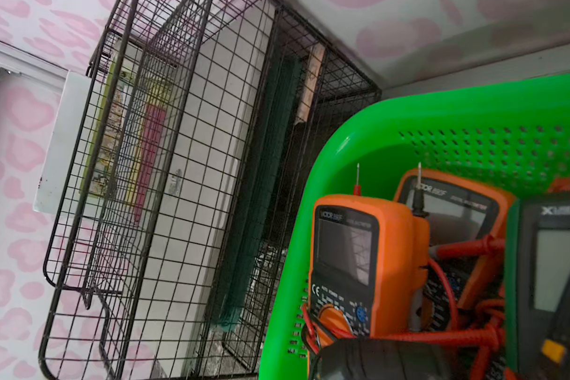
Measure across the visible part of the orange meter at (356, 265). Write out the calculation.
Real size ≈ 8.0 cm
Edge pixels: (310, 262), (426, 270)
Size in the image = √((426 - 310)² + (270 - 262)²) = 116 px
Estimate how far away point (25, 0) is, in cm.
38.7
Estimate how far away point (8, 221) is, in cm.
58.1
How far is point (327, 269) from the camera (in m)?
0.227
